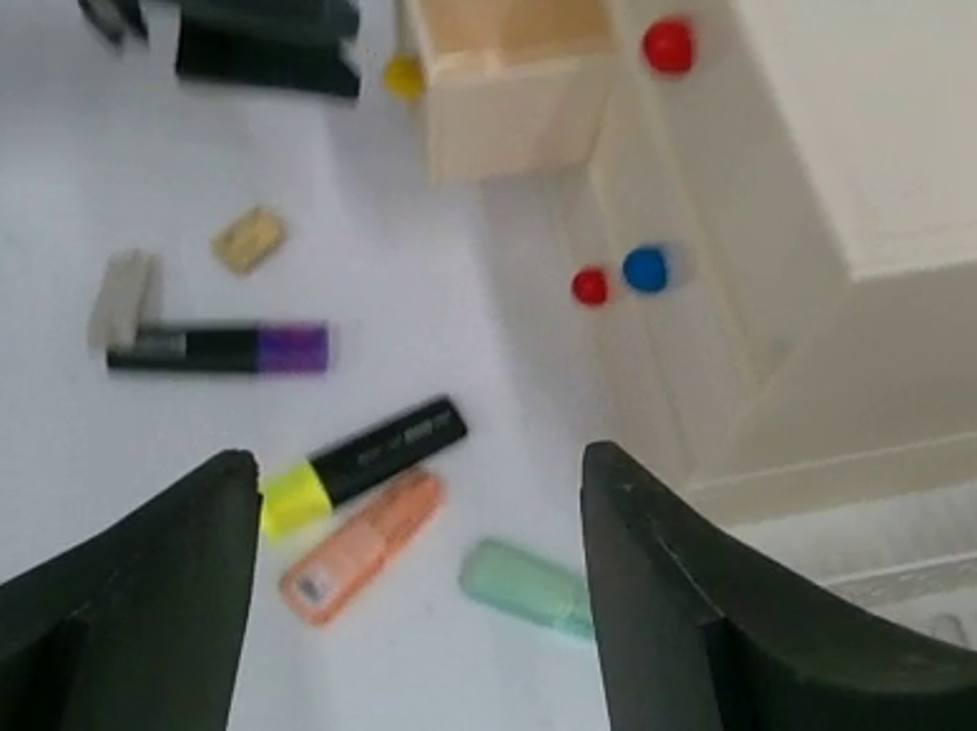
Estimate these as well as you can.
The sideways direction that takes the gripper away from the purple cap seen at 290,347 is right.
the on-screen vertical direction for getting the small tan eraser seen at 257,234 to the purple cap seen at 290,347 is down
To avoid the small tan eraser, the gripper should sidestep right.
